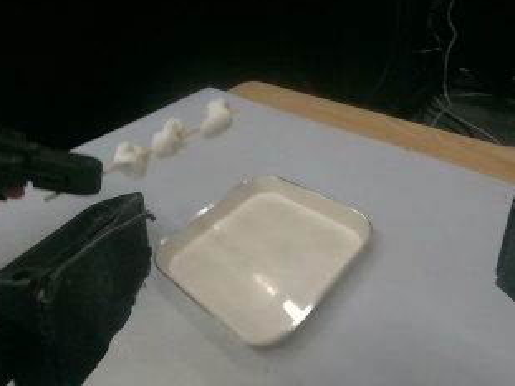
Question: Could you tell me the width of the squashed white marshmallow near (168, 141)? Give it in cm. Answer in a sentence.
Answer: In reality, the squashed white marshmallow near (168, 141) is 1.8 centimeters wide.

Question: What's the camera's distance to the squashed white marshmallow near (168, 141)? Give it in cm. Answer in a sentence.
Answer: Along the camera's viewing axis, the squashed white marshmallow near (168, 141) is 22.7 centimeters out.

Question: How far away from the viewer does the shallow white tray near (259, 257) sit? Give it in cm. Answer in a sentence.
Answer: The camera is separated from the shallow white tray near (259, 257) by 31.4 centimeters.

